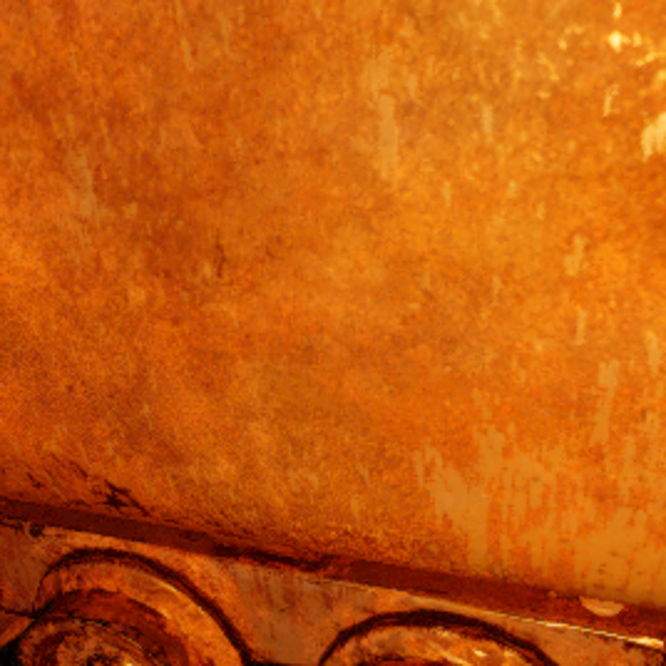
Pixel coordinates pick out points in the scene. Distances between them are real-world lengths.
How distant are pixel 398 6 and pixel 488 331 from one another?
0.83ft

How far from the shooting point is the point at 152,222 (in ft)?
2.47

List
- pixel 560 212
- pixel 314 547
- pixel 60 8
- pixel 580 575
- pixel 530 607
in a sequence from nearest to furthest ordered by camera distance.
pixel 560 212, pixel 60 8, pixel 580 575, pixel 314 547, pixel 530 607

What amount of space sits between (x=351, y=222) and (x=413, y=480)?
0.25 m

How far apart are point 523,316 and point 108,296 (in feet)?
1.32

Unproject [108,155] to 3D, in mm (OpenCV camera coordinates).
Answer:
(-204, -154, 742)

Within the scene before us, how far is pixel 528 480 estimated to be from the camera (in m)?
0.72

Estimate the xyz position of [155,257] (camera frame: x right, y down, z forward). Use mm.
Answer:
(-169, -67, 765)

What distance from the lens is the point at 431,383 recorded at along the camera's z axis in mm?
718

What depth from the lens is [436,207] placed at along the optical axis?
0.66m

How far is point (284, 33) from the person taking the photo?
0.65 meters

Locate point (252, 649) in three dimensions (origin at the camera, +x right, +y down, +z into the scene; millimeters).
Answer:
(-138, 545, 1289)

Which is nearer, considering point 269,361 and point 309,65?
point 309,65

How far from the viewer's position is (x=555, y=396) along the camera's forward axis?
27.0 inches

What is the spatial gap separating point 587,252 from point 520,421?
16 cm

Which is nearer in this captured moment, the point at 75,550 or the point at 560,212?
the point at 560,212

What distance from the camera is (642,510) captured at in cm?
70

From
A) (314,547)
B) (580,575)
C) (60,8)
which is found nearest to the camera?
(60,8)

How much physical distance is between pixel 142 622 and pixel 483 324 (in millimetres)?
809

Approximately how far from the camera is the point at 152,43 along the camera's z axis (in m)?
0.69

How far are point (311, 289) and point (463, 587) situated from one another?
622mm

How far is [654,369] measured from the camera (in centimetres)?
65

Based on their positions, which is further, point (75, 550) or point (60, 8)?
point (75, 550)
